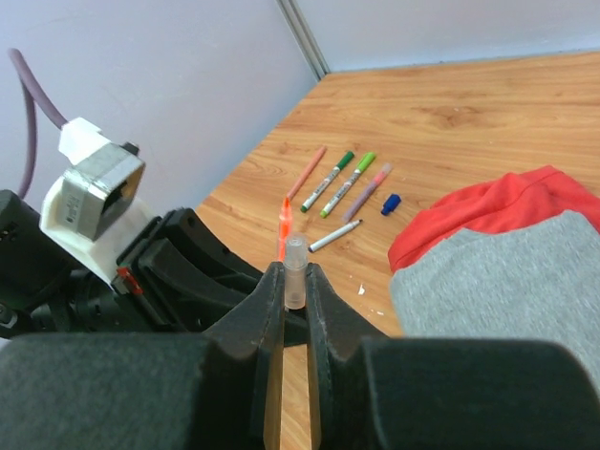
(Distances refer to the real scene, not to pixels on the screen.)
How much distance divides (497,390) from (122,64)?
0.821 m

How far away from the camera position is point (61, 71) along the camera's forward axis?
64.3 centimetres

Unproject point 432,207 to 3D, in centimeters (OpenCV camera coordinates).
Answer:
(16.1, -2.1, 45.2)

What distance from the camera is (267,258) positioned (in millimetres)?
577

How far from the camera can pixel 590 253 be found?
310mm

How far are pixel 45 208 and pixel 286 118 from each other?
74.5 cm

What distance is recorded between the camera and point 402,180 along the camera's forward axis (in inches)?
21.45

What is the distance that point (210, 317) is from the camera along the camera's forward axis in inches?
9.28

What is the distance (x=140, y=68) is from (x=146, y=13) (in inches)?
4.00

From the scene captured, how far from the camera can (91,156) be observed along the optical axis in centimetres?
19.4

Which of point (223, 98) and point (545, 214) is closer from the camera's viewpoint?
point (545, 214)

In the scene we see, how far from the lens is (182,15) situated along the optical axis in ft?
2.449

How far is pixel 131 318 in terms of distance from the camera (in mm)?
229

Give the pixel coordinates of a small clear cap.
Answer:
(295, 275)

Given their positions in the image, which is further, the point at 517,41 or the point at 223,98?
the point at 223,98

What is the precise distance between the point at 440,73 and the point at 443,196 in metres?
0.330

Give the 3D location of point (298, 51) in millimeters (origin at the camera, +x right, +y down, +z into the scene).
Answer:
(-4, -443, 940)

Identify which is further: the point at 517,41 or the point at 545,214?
the point at 517,41
